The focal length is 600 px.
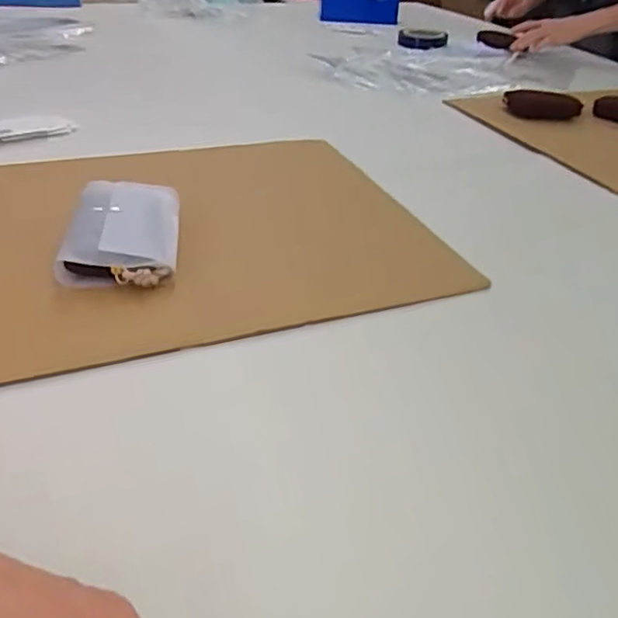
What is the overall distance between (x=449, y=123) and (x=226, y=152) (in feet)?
1.209

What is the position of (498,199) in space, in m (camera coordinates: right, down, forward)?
(0.246, -0.141, 0.784)

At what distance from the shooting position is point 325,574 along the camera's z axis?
0.435 m

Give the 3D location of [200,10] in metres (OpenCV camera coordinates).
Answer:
(-0.261, -0.719, 1.455)

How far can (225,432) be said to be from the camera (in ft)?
1.471

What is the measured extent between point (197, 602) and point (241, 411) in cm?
13.3

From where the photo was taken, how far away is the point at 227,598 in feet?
1.396

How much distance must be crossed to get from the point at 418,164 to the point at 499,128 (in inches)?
6.24

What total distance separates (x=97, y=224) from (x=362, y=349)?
247mm

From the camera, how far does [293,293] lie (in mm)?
502

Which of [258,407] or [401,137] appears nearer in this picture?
[258,407]

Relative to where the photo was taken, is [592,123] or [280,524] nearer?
[280,524]

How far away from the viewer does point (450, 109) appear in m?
0.955

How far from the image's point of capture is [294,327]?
0.474m

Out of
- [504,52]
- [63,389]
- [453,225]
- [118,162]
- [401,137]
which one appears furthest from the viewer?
[504,52]

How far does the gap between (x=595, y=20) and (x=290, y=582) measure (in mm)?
1253

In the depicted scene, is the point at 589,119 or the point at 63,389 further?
the point at 589,119

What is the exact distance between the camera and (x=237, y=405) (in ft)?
1.484

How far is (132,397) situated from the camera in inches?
16.91

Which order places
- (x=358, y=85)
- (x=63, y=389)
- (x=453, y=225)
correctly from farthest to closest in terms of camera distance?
(x=358, y=85)
(x=453, y=225)
(x=63, y=389)

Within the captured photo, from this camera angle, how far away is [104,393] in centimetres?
42.3

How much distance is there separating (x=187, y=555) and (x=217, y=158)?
0.466 metres

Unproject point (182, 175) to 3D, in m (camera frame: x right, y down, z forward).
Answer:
(-0.143, -0.150, 0.682)
